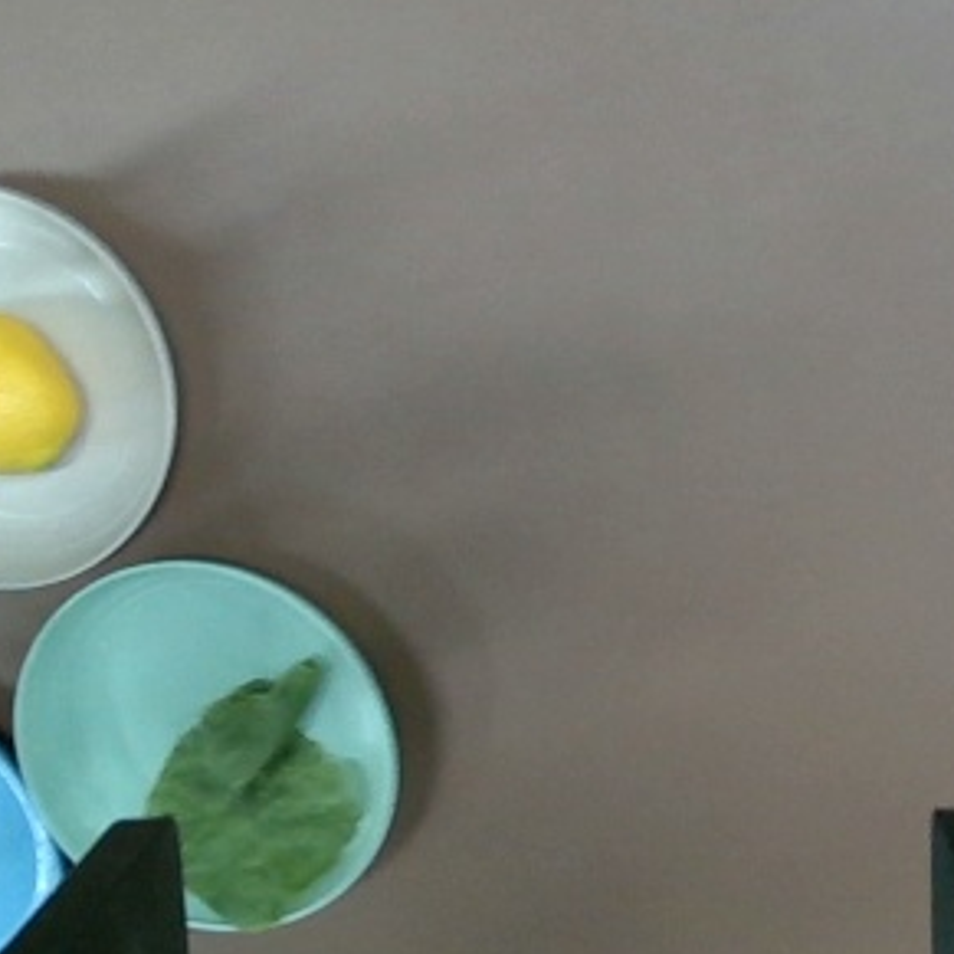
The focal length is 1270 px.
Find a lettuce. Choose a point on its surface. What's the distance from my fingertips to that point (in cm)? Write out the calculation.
Where the fingertips would meet: pixel (560, 824), depth ≈ 16.4 cm
Lettuce: pixel (257, 801), depth ≈ 61.3 cm
Forward = object depth − fingertip depth = 61.3 − 16.4 = 44.9 cm
Right of the fingertips ≈ -17.7 cm
Down from the fingertips ≈ 15.3 cm
Straight-line distance = √(forward² + right² + down²) = √(44.9² + (-17.7)² + 15.3²) = 50.6 cm
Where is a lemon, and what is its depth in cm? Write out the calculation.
Location: (4, 391)
Edge pixels: (3, 313), (3, 473)
Size in the image = 473 − 313 = 160 px
Actual size ≈ 7.8 cm
Depth = focal length × actual size ÷ size in the image = 1270 × 7.8 ÷ 160 = 61.9 cm
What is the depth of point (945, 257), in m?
0.56
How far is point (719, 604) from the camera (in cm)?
60.3
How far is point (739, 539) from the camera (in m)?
0.59
